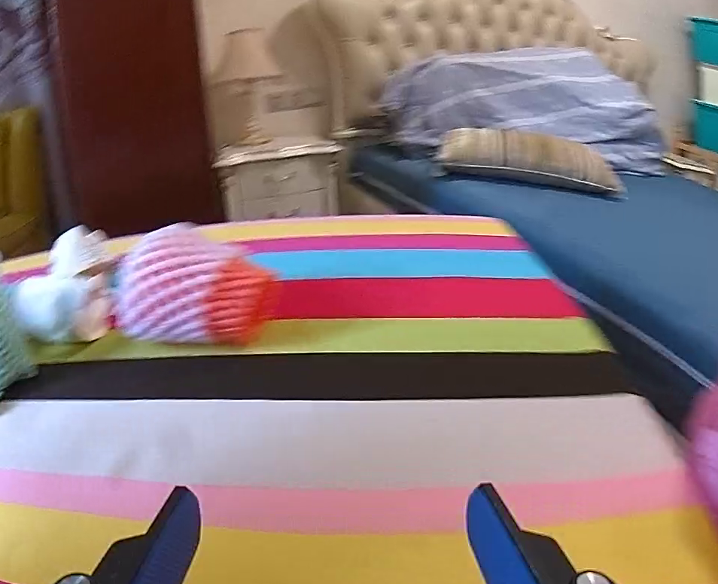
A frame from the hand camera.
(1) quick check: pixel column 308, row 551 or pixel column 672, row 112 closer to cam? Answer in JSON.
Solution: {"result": "pixel column 308, row 551"}
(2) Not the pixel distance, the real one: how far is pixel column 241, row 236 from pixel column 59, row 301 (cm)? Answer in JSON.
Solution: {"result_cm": 22.6}
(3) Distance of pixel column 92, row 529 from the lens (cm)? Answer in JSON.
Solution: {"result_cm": 15.8}
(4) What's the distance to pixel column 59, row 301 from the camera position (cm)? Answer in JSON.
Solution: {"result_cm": 28.2}
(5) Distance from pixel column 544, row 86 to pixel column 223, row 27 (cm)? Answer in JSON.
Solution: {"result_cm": 130.2}
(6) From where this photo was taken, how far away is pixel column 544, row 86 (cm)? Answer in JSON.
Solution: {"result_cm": 158.4}
